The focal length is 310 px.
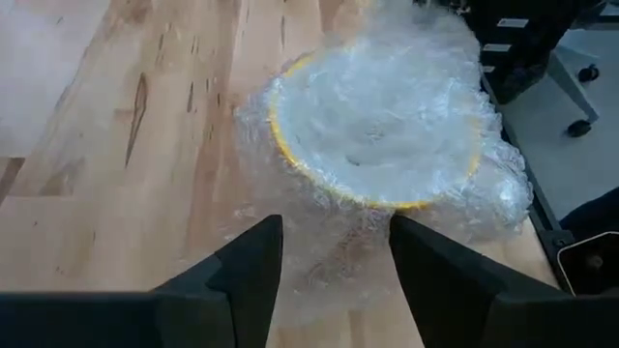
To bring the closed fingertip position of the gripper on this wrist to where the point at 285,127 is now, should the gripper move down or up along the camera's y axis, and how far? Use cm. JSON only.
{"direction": "up", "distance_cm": 3.8}

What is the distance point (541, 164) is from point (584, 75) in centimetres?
60.5

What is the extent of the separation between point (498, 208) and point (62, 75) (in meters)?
0.335

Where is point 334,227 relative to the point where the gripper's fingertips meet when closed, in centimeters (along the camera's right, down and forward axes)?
(-0.2, -0.2, 0.1)

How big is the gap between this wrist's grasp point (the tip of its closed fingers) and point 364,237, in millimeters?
9

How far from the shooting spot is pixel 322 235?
11.5cm

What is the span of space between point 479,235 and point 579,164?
1.378m

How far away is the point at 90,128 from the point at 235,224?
0.143 meters

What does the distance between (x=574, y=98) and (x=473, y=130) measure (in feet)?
5.141

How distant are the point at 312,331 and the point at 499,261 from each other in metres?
0.134

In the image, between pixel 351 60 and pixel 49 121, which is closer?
pixel 351 60

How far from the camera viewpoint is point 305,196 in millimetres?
109

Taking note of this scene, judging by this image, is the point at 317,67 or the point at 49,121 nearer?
the point at 317,67

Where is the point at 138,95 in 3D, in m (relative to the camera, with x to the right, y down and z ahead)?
(-0.146, -0.071, 0.261)

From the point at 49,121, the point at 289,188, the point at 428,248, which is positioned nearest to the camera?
the point at 428,248

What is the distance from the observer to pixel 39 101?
249mm

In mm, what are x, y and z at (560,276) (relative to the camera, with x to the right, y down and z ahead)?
(161, 63, 201)

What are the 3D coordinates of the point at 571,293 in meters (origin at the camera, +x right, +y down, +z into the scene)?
(0.162, 0.071, 0.194)

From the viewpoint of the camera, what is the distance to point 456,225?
112 mm

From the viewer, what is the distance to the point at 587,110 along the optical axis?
1246mm

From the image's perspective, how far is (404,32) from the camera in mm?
139

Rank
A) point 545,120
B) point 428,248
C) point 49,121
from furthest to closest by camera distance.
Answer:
point 545,120 > point 49,121 > point 428,248

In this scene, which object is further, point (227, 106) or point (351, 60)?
point (227, 106)

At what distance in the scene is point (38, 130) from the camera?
0.234 meters

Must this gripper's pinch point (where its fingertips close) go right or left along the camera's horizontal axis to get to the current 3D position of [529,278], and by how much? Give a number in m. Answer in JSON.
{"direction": "right", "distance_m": 0.035}

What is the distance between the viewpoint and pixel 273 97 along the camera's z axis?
0.388 feet

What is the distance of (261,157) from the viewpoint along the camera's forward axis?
0.386ft
